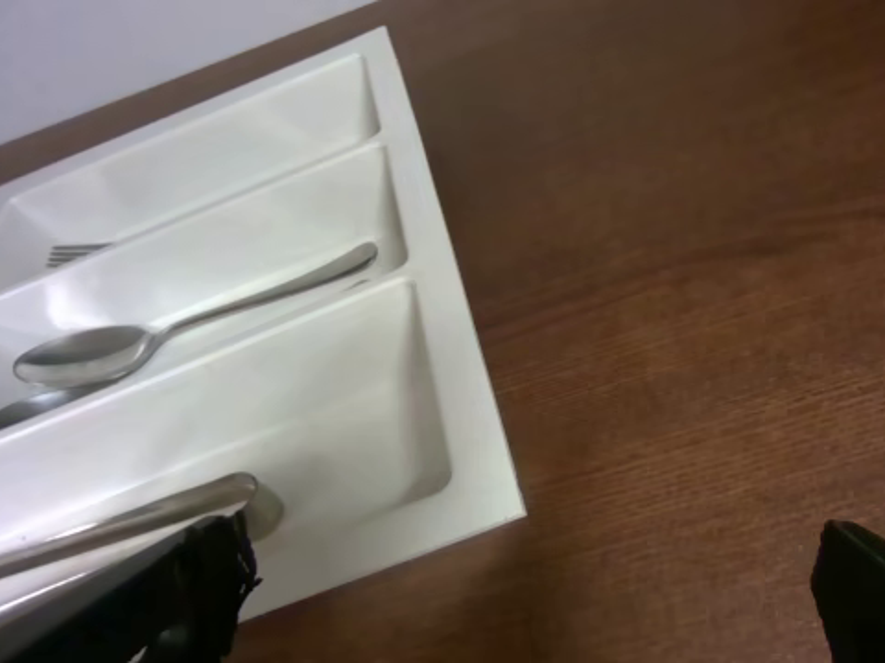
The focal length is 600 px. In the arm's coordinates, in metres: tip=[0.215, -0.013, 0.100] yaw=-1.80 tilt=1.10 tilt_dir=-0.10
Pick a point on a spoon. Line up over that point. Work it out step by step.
Spoon: pixel (96, 356)
Spot straight below the gripper: (615, 662)
Offset right in the image ≈ -0.255 m
Offset up in the image ≈ 0.144 m
Image right, in the arm's axes = (cos(yaw), sin(yaw)) = (cos(-1.80), sin(-1.80)) = (-0.227, -0.974)
Image up, in the arm's axes = (-sin(yaw), cos(yaw)) = (0.974, -0.227)
Move = offset right × image right + offset up × image up = -0.255 × (-0.227, -0.974) + 0.144 × (0.974, -0.227) = (0.198, 0.216) m
Target = tip + move = (0.215, -0.013) + (0.198, 0.216) = (0.413, 0.203) m
Distance to move = √(0.198² + 0.216²) = 0.293 m
Lined up before the move (within 0.02 m)? 0.293 ≥ 0.02, so no
